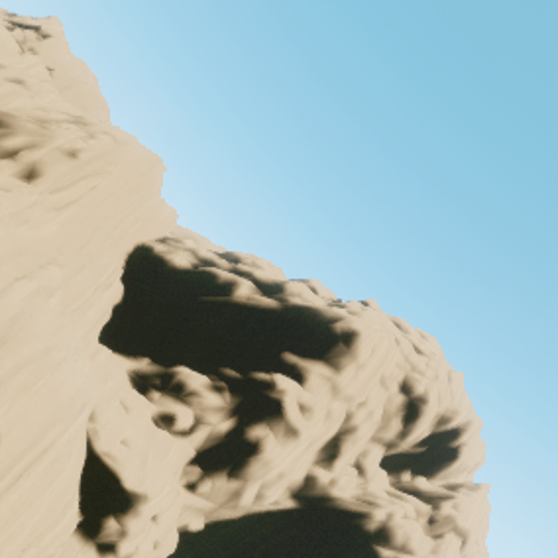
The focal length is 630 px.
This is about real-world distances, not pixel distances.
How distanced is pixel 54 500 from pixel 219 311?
15.5 meters

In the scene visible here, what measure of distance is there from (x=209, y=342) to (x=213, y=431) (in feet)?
17.1

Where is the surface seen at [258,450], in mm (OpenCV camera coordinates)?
(-890, 9064, 35296)

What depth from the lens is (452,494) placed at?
43562 mm

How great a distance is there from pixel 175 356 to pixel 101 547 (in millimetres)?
9819

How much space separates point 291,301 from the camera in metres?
40.1

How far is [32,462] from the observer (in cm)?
2289

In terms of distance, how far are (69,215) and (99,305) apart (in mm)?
4987

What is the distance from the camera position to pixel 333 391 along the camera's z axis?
1492 inches

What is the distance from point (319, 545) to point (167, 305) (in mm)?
17250

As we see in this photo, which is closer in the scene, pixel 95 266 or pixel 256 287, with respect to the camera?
pixel 95 266

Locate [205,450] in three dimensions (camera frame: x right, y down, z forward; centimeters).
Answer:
(-361, 879, 3464)

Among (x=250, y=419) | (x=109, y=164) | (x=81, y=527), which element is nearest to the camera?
(x=81, y=527)

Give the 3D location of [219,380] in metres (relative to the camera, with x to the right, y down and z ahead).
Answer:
(-3.02, 5.29, 35.34)

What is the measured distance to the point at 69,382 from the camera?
24923mm

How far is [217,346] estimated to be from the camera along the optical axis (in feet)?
122

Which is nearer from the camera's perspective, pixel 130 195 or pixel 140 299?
pixel 130 195

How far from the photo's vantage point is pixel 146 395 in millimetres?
33595

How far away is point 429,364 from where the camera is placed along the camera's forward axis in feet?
143

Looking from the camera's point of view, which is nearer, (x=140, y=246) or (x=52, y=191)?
(x=52, y=191)

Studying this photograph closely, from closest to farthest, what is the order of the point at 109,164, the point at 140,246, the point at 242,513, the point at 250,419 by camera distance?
1. the point at 109,164
2. the point at 250,419
3. the point at 242,513
4. the point at 140,246

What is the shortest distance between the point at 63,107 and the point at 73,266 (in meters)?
11.4

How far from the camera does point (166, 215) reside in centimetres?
4290
